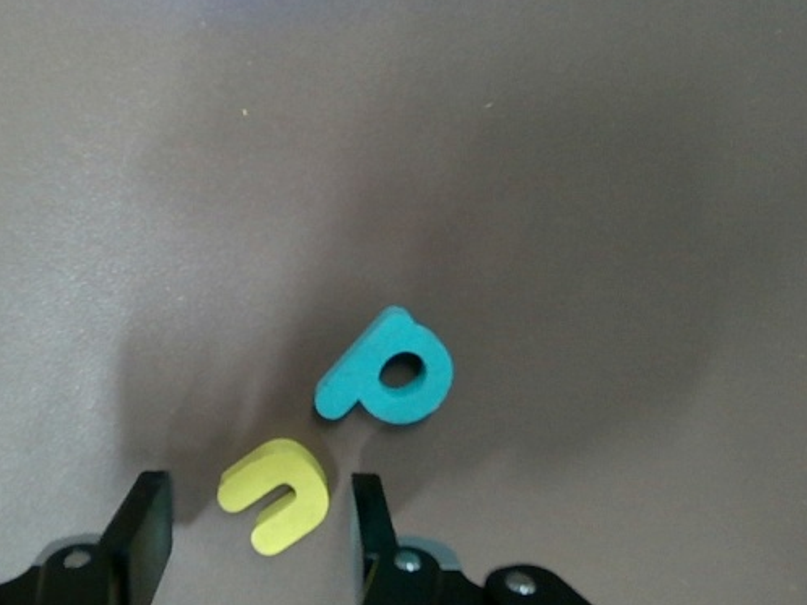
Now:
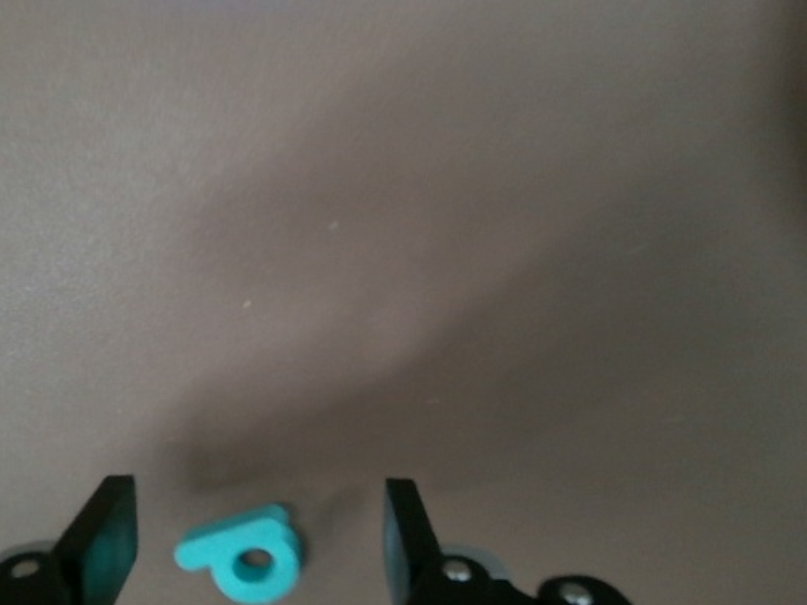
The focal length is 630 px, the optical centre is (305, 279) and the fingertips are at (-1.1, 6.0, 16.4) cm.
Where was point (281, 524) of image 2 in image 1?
[408, 319]
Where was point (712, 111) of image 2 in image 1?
out of view
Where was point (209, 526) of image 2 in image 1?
[340, 358]
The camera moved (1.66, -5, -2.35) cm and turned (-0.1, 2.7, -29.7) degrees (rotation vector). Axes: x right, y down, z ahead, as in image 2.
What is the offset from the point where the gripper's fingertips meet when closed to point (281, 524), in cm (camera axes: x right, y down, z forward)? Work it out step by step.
Match in image 1: (408, 319)
Lens distortion: small
Corrected for the turn = (408, 319) rotated by (0.1, -2.7, 29.7) degrees = (346, 356)
Parallax in y = 356 - 524 = -168 px
Pixels from centre = 356 - 279 = 77 px
Depth = (focal length * move down - pixels from centre * move ahead) / parallax = (630 * (-5) - 77 * (-2.35)) / (-168) = (-3150 - (-180.95)) / (-168) = -2969.05 / (-168) = 17.7 cm
Right of the camera = (x - centre x) * depth / focal length = (281 - 305) * 17.7 / 630 = -0.7 cm
Down from the camera = (y - centre y) * depth / focal length = (524 - 279) * 17.7 / 630 = 6.9 cm
Offset = (right, down, depth) - fingertips = (-0.7, 6.9, 17.7) - (-1.1, 6.0, 16.4) = (0.4, 0.9, 1.3) cm
Is that point where the fingertips would close? maybe
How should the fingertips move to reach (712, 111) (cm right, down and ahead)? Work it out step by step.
Match in image 1: out of view, so can't triangulate
Depth ~ 16.1 cm
Right of the camera = (x - centre x) * depth / focal length = (712 - 305) * 16.1 / 630 = 10.4 cm
Down from the camera = (y - centre y) * depth / focal length = (111 - 279) * 16.1 / 630 = -4.3 cm
Offset = (right, down, depth) - fingertips = (10.4, -4.3, 16.1) - (-1.1, 6.0, 16.4) = (11.5, -10.3, -0.3) cm
Is that point where the fingertips would close? no
